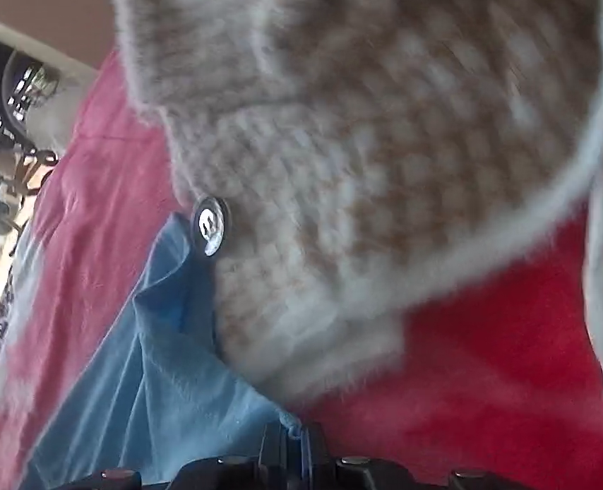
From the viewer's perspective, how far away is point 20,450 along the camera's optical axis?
0.323m

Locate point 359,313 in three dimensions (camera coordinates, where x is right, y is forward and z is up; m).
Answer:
(0.017, 0.156, -0.020)

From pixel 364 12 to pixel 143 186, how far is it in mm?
196

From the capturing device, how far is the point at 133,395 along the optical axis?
224mm

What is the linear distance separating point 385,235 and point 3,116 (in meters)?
1.753

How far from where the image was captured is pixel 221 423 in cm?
17.0

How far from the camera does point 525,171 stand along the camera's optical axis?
0.442 feet

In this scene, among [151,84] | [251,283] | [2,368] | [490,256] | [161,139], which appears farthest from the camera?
[2,368]

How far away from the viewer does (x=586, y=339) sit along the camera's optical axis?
11.4 centimetres

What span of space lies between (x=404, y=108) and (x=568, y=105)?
4.8 centimetres

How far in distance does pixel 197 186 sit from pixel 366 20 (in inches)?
4.60

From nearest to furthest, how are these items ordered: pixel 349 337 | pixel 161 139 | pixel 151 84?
pixel 349 337
pixel 151 84
pixel 161 139

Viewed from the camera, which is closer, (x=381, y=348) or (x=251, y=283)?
(x=381, y=348)

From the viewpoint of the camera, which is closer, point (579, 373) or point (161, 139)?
point (579, 373)

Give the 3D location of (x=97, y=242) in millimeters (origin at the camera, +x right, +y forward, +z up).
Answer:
(-131, 324, 4)

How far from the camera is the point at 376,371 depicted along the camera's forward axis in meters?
0.154

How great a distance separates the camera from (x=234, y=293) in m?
0.203

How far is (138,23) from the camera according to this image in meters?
0.223

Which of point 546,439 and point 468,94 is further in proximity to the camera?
point 468,94

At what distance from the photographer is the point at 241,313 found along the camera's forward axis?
19.6 centimetres

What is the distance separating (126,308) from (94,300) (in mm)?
62

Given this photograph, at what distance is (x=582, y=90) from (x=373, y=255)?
7.8cm

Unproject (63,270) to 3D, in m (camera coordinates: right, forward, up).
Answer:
(-0.166, 0.344, -0.015)
